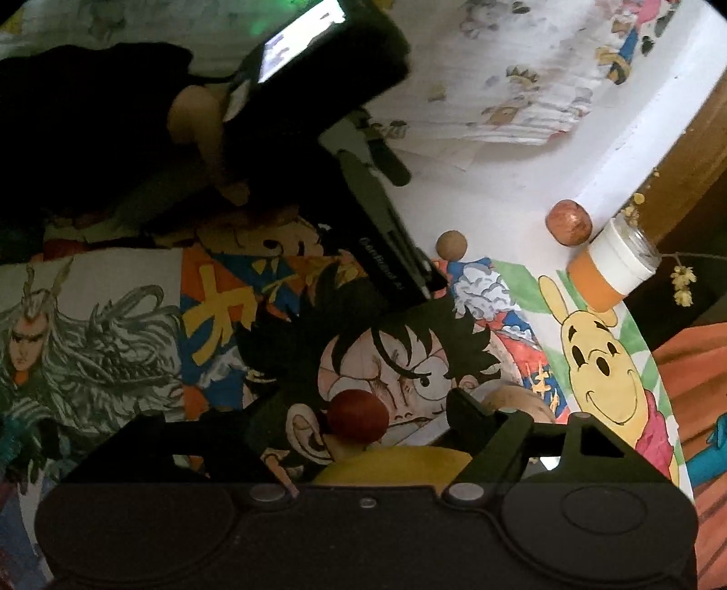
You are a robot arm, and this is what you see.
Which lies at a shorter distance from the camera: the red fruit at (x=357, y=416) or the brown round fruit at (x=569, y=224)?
red fruit
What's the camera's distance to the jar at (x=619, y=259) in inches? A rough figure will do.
12
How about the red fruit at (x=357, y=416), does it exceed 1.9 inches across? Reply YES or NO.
NO
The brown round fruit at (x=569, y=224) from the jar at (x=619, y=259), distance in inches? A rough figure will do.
4
